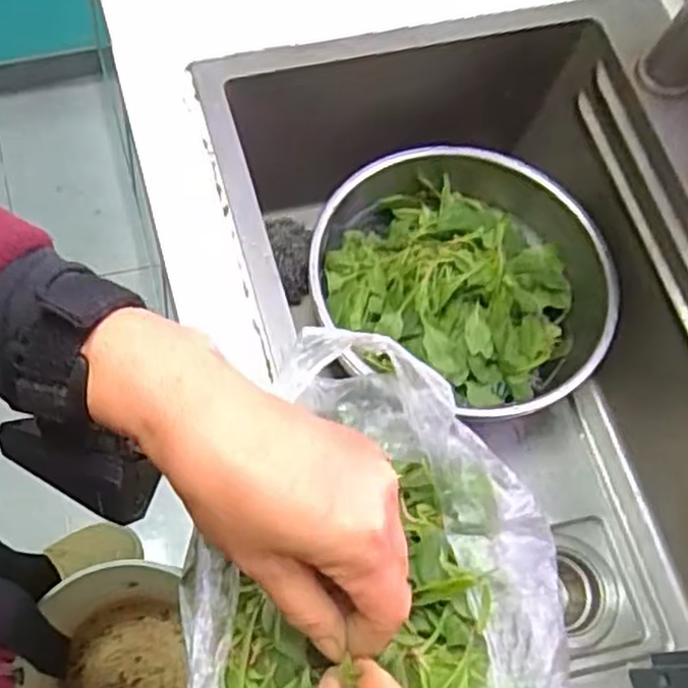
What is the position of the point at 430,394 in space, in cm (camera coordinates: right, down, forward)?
(4.3, 3.2, 41.3)

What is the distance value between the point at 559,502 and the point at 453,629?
410 mm

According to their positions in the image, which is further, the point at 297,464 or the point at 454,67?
the point at 454,67

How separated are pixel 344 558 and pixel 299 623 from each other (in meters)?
0.046

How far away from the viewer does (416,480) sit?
1.556 ft

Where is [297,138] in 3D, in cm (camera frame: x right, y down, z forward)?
(-5.5, -19.5, 75.3)

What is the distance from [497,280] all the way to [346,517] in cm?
51.1

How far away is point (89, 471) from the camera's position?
283 millimetres

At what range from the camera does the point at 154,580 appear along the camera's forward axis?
3.353ft

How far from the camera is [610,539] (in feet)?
2.559

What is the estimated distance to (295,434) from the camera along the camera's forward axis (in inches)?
10.12

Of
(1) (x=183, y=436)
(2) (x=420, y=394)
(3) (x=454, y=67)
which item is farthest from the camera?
(3) (x=454, y=67)

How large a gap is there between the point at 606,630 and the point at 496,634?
40.4cm

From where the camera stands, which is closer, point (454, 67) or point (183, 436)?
point (183, 436)

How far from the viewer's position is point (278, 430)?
0.837 ft

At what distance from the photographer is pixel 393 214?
0.817 meters

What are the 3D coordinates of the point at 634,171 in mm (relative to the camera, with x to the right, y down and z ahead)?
(267, -155, 793)

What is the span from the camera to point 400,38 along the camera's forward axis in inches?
29.00

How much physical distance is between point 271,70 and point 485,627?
50.9cm

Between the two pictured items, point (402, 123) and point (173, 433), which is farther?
point (402, 123)

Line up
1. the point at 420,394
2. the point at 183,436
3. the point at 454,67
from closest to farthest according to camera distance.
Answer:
the point at 183,436, the point at 420,394, the point at 454,67

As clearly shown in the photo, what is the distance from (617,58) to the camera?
31.05 inches

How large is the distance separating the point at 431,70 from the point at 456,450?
0.462 m
